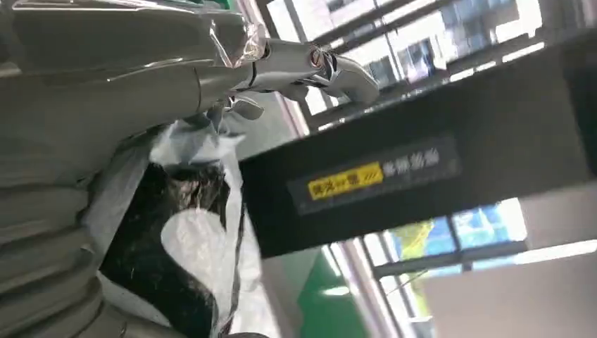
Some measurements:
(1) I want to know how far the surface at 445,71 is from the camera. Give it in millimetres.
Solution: 2303 millimetres
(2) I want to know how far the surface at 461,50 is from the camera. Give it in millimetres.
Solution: 2244 millimetres
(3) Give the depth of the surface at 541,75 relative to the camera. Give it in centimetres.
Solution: 29.5 centimetres
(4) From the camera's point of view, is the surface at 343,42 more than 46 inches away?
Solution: Yes
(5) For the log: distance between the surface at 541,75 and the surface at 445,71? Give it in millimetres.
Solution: 2283 millimetres
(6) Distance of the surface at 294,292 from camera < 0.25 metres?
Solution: No
